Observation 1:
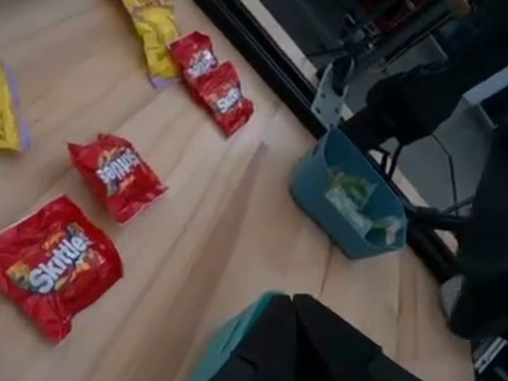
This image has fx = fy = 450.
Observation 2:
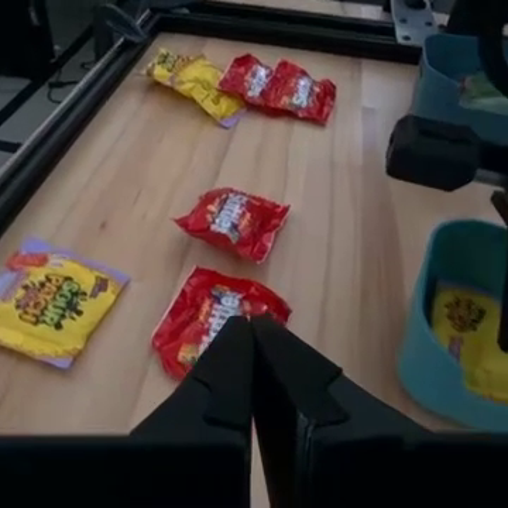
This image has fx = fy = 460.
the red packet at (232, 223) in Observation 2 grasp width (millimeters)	59
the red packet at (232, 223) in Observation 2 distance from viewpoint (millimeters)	307
